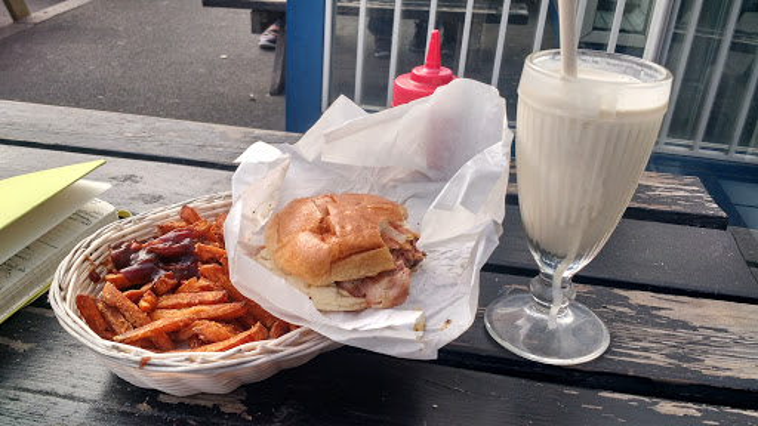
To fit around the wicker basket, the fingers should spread 14.0 centimetres.
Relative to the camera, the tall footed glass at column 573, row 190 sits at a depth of 63.4 centimetres.
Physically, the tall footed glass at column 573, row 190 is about 20.6 centimetres in length.
